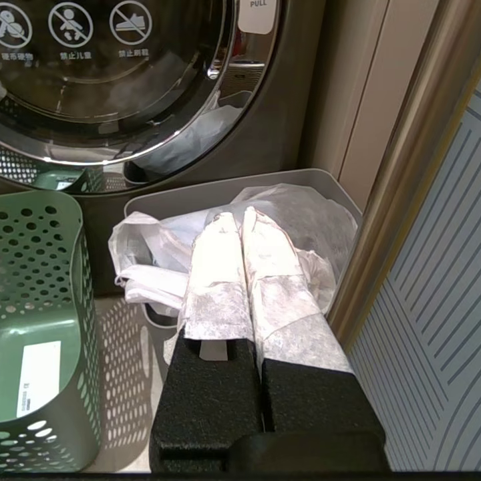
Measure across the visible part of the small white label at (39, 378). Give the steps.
Real size ≈ 7.3 cm
Edge pixels: (20, 377), (59, 379)
Size in the image = √((59 - 20)² + (379 - 377)²) = 39 px
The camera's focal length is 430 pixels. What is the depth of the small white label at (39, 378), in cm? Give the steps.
Depth = focal length × real size / size in the image = 430 × 7.3 / 39 = 80.5 cm
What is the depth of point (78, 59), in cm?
56.5
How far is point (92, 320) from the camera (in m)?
0.689
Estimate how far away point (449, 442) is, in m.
0.350
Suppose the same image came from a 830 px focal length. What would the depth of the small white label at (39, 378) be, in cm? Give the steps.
Depth = focal length × real size / size in the image = 830 × 7.3 / 39 = 155.4 cm
